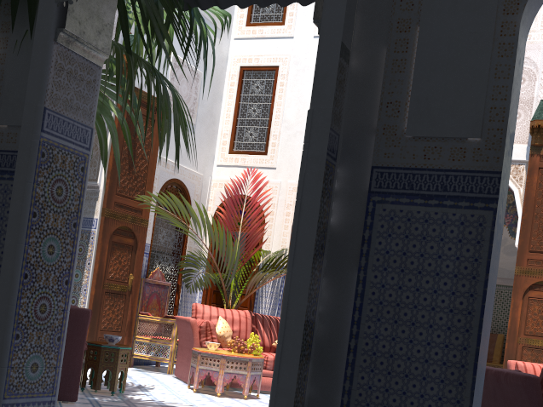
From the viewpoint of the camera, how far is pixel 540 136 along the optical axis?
6825 mm

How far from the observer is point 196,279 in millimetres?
7847

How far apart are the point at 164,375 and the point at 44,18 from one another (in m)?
4.30

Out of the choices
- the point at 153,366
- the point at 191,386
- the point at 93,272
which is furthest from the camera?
the point at 153,366

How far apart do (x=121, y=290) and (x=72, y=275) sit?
388 centimetres

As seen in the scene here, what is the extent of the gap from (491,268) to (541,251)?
15.6 ft

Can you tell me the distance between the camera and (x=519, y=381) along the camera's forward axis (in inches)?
110

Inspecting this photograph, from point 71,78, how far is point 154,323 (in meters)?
4.29

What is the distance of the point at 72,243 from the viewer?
3.07 metres

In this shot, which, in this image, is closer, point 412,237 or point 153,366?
point 412,237

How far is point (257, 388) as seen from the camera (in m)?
6.13

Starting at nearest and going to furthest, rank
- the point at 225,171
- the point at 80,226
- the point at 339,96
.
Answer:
the point at 339,96
the point at 80,226
the point at 225,171

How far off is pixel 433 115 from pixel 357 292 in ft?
2.12

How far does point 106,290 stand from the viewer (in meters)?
6.73

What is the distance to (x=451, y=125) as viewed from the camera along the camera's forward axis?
2.50 m

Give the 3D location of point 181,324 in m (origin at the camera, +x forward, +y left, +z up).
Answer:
(6.32, 0.76, -1.03)

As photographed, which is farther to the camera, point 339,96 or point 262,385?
point 262,385

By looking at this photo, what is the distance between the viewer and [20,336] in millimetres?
2827

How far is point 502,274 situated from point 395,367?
705 cm

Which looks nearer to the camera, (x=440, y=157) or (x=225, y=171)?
(x=440, y=157)

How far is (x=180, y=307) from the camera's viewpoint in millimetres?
7912

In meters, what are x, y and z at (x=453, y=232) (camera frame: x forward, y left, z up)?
(2.43, -0.60, -0.10)

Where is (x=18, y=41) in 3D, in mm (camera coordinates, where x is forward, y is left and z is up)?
(3422, 1077, 681)
